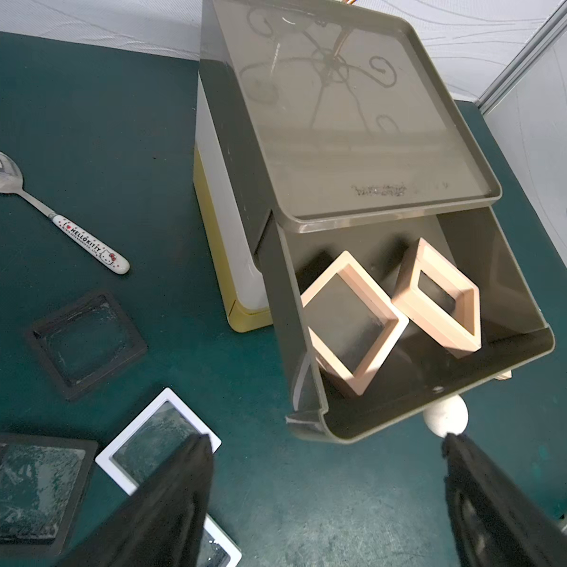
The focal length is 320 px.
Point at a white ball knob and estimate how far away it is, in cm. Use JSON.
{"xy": [445, 416], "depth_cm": 19.9}
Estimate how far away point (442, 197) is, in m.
0.229
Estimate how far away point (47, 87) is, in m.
0.364
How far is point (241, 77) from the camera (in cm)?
19.3
